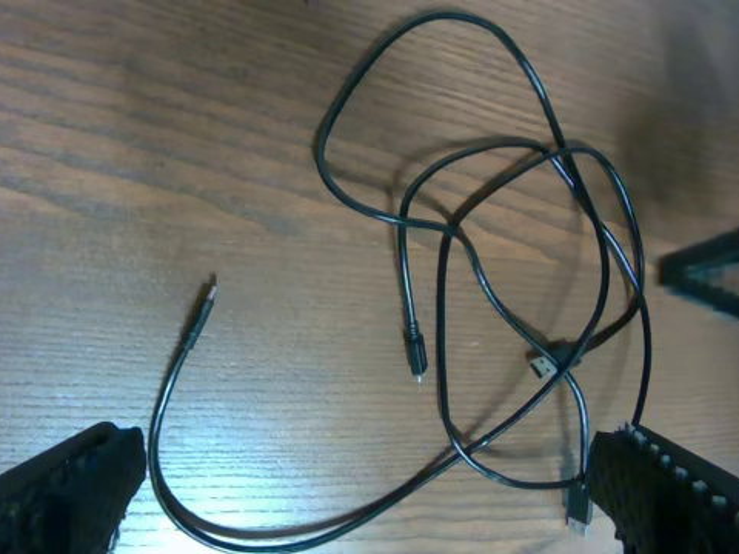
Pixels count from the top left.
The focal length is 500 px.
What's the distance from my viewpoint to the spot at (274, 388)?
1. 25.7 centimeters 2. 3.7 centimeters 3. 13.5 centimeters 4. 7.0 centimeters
1.
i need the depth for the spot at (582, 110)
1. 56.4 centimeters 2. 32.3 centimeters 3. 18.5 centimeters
2.
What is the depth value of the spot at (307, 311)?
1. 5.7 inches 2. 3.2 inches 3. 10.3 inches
3.
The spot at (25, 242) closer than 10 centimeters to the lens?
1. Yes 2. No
2.
